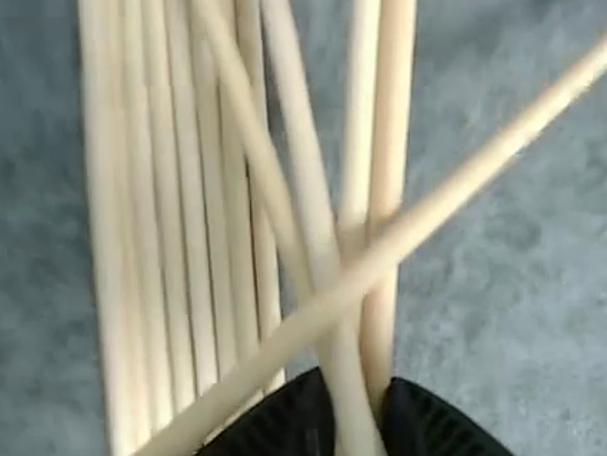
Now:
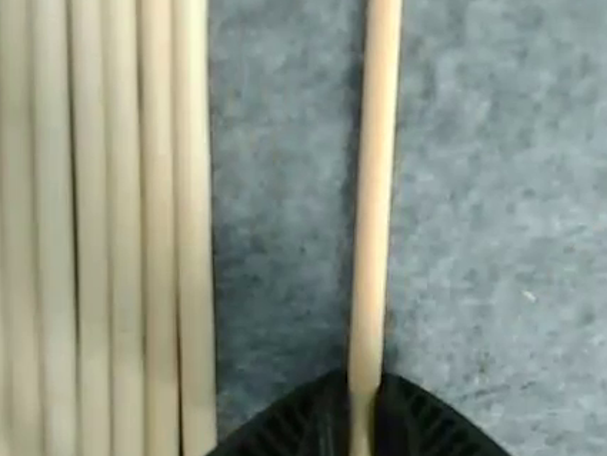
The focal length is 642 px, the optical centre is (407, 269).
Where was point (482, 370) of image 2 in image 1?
hidden
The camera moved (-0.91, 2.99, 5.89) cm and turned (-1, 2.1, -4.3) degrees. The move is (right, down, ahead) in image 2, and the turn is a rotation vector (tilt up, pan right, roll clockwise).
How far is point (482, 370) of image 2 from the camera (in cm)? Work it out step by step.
In image 1: hidden, so can't triangulate
Estimated depth ~ 14.5 cm
